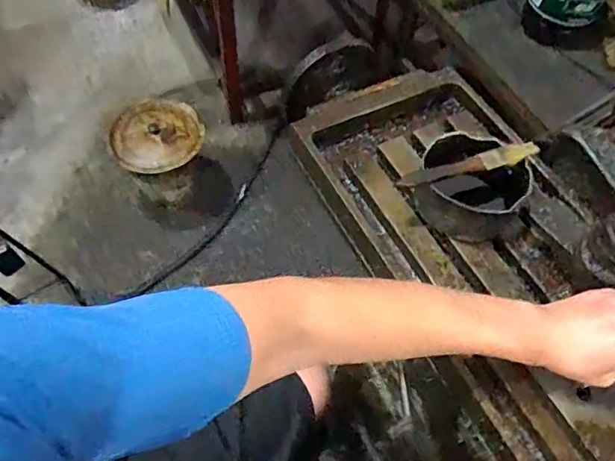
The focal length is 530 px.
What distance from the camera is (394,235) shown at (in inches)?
22.42

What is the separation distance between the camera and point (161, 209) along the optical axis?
1587mm

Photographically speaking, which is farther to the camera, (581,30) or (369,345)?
(581,30)

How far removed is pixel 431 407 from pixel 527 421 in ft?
0.51

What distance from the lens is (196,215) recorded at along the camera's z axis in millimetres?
1599

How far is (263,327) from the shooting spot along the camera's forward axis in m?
0.32

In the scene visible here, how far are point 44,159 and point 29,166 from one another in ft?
0.18

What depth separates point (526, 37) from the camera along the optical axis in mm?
1436

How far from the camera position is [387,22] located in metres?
1.84

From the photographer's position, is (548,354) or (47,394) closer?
(47,394)

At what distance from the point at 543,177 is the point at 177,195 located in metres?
1.16

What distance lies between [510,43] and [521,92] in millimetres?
140

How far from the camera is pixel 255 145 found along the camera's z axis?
1885mm

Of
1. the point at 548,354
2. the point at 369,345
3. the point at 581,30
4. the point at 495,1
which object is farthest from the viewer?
the point at 495,1

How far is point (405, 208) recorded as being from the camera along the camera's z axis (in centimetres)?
57.0

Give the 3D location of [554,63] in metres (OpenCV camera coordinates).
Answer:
(0.658, -0.444, 1.400)

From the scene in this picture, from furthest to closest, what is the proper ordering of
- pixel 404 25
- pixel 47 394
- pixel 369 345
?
pixel 404 25, pixel 369 345, pixel 47 394

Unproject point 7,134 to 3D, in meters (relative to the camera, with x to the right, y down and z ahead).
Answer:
(-0.982, -0.314, 1.721)

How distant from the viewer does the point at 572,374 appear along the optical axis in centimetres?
41.9

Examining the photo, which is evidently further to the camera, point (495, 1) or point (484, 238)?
point (495, 1)

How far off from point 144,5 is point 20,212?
3.064 ft

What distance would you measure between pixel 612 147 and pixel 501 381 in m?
0.31

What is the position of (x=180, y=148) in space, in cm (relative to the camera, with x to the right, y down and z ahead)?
(-33.8, -21.9, 140.8)
